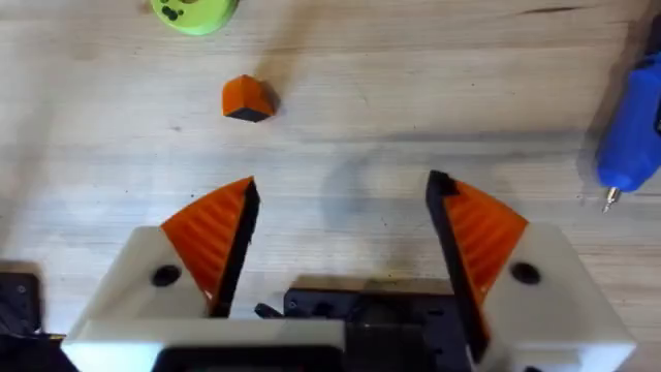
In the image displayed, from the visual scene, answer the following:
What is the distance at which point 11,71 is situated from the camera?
0.425m

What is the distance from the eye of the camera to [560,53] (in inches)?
13.97

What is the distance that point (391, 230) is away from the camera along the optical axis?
38.8 centimetres

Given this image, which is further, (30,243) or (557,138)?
(30,243)

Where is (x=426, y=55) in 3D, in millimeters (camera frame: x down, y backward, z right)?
(-123, -370, 89)

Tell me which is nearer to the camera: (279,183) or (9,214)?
(279,183)

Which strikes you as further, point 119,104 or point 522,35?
point 119,104

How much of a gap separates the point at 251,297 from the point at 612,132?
0.384 meters

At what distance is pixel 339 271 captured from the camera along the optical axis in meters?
0.398

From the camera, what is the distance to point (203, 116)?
402 mm

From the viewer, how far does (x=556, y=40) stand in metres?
0.354

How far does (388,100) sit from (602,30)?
20.5 centimetres

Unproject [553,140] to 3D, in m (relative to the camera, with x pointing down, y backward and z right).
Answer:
(-0.039, -0.362, 0.209)

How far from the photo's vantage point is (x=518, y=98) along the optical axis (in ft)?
1.189

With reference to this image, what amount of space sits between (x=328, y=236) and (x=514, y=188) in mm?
191

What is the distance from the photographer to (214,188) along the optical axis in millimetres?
408

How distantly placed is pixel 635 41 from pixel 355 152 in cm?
27.6

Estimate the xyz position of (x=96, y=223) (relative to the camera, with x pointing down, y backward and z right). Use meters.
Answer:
(0.049, -0.428, -0.271)

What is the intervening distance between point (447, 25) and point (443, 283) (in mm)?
256

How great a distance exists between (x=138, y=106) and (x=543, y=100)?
415 millimetres

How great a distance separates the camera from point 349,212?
39.1 cm
